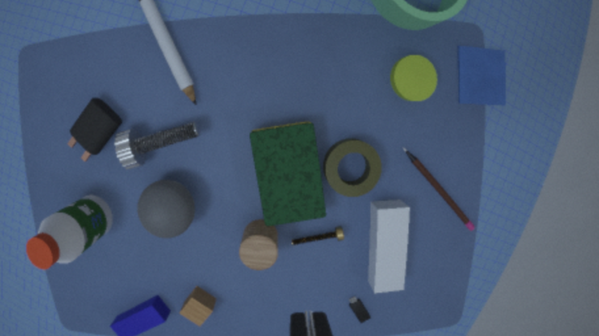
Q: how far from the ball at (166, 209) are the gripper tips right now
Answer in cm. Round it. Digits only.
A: 21
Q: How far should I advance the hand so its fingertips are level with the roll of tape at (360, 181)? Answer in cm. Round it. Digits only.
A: 22
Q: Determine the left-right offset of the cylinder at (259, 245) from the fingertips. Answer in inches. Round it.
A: 1 left
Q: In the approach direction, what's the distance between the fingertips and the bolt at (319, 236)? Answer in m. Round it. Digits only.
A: 0.23
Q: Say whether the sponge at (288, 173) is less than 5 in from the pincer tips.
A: nope
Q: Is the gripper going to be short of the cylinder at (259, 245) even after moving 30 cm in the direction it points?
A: nope
